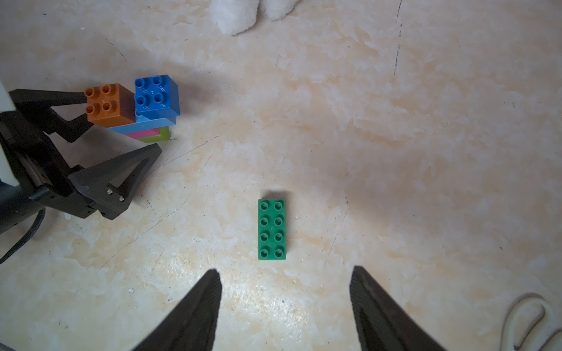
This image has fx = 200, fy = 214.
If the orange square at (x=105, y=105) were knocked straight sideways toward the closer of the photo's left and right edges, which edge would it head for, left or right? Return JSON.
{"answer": "left"}
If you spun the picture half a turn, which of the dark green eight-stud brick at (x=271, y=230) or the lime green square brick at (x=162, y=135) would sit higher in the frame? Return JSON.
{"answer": "the dark green eight-stud brick"}
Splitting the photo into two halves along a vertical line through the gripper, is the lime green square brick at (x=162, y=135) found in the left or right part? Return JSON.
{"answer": "left"}
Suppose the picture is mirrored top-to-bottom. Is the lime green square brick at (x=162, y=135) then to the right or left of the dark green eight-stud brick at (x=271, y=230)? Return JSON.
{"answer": "left"}
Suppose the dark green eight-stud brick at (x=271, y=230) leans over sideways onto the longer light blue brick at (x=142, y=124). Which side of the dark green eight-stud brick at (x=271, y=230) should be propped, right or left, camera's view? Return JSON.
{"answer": "left"}
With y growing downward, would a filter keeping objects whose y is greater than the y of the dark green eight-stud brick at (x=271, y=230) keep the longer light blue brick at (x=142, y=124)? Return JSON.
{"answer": "no"}
